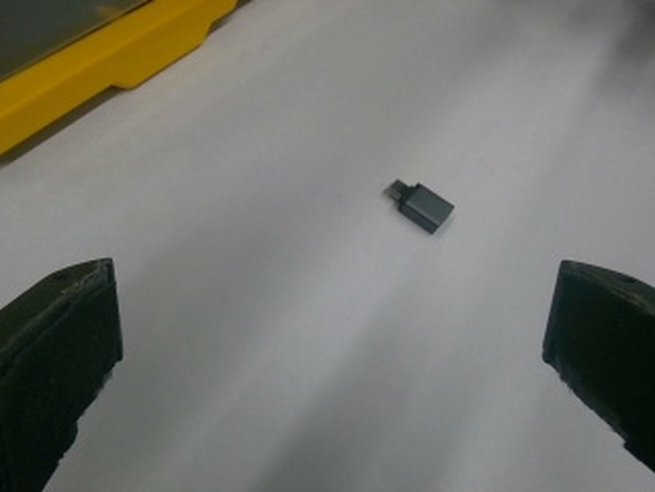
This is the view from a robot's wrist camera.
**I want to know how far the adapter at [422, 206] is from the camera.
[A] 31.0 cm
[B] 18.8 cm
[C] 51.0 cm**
[B] 18.8 cm

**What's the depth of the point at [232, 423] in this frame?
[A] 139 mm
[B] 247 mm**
[A] 139 mm

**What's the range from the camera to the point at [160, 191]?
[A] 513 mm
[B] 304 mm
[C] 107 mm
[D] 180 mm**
[D] 180 mm

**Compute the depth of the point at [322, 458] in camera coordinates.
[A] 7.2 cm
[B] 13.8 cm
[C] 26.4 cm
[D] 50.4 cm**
[B] 13.8 cm

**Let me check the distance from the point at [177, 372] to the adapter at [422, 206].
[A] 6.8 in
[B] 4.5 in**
[B] 4.5 in

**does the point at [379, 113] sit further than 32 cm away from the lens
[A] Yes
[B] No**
[B] No

